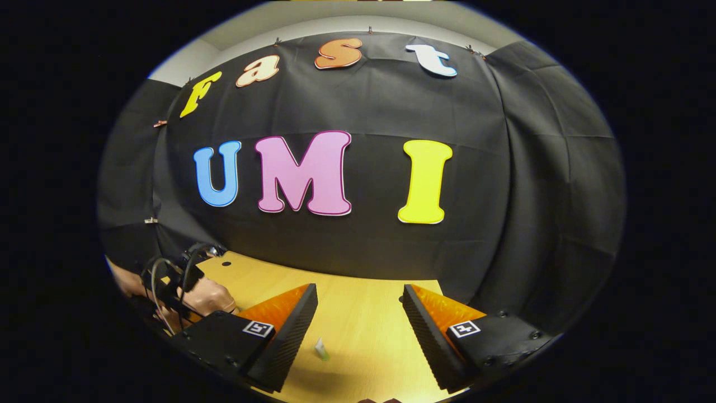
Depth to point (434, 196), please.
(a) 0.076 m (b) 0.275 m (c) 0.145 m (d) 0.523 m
(d) 0.523 m
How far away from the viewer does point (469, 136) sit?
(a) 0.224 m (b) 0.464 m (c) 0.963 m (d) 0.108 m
(b) 0.464 m
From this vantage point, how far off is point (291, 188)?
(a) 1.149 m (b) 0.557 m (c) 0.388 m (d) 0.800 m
(b) 0.557 m
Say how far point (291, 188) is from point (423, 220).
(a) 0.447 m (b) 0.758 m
(a) 0.447 m
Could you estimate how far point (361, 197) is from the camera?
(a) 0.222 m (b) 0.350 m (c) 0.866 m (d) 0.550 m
(d) 0.550 m
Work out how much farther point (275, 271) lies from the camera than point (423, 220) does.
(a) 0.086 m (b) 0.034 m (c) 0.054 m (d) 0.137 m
(d) 0.137 m
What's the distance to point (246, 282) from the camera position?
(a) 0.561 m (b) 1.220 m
(a) 0.561 m
